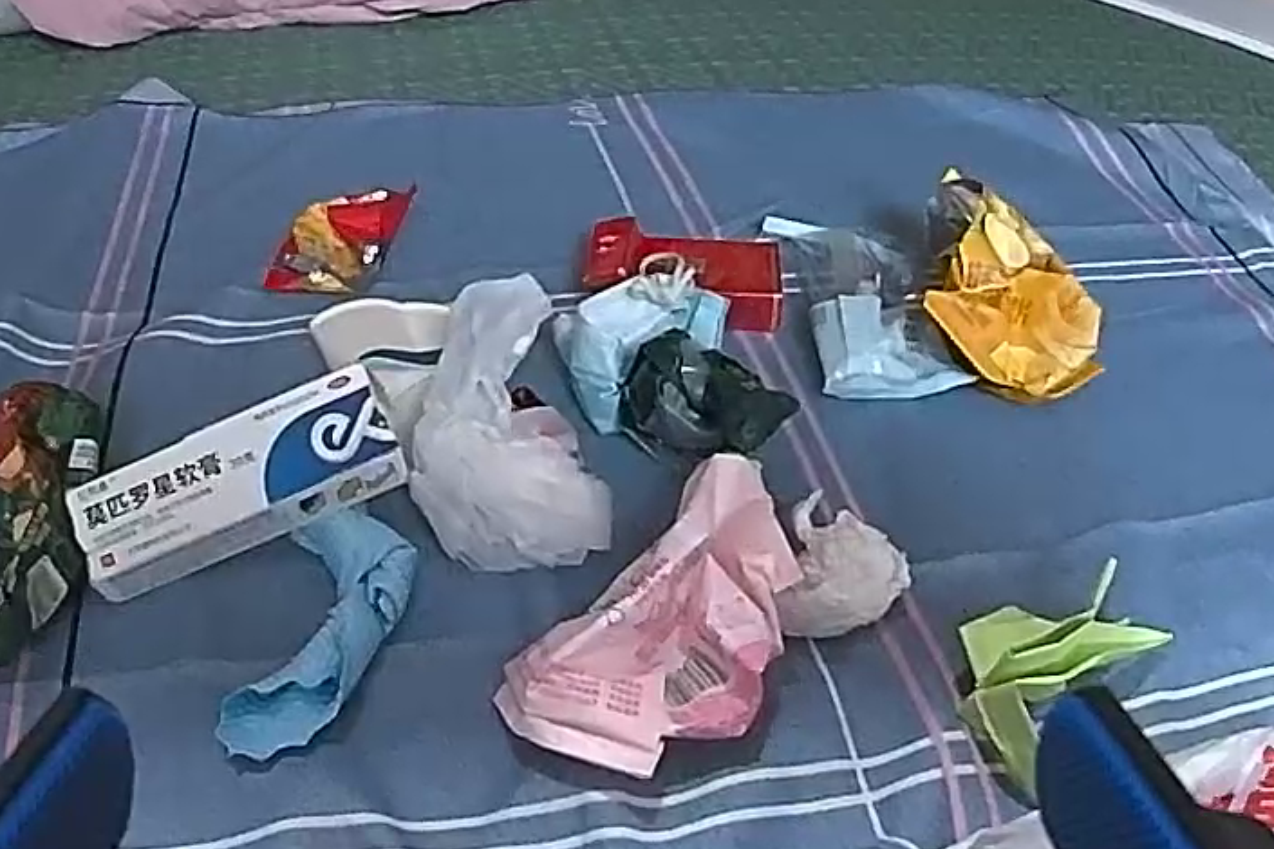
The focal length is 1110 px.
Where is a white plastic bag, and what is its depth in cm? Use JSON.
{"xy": [499, 477], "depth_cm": 41.4}
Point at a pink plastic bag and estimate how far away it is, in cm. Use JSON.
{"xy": [680, 642], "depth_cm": 36.1}
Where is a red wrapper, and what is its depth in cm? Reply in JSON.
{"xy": [338, 241], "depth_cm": 59.7}
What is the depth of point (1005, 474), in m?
0.489
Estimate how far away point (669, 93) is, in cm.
82.6
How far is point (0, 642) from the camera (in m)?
0.373
